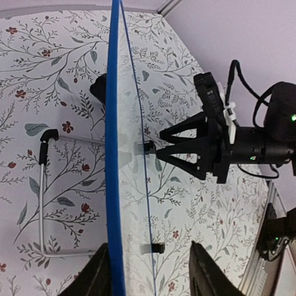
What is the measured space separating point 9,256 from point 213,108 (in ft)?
0.94

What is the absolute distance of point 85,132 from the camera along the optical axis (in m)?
0.29

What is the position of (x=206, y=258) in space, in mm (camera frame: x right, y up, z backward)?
(24, -45, -76)

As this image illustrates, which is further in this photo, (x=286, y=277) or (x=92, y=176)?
(x=286, y=277)

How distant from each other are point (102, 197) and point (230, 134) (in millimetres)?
186

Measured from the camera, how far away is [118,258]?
75 mm

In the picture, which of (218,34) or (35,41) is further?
(218,34)

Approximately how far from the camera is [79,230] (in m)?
0.23

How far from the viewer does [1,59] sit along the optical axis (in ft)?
0.75

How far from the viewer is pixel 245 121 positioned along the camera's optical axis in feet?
2.11

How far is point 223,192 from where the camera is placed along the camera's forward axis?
0.45 m

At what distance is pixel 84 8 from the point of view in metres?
0.37

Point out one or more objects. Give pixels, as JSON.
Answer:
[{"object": "bent wire stand", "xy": [42, 198]}]

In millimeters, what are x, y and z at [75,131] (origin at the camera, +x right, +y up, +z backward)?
(-99, 23, -276)

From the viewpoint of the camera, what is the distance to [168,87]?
45.3cm

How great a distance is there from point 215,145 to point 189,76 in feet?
1.10

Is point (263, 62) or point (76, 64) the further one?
point (263, 62)

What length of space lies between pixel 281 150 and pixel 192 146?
13.0 centimetres
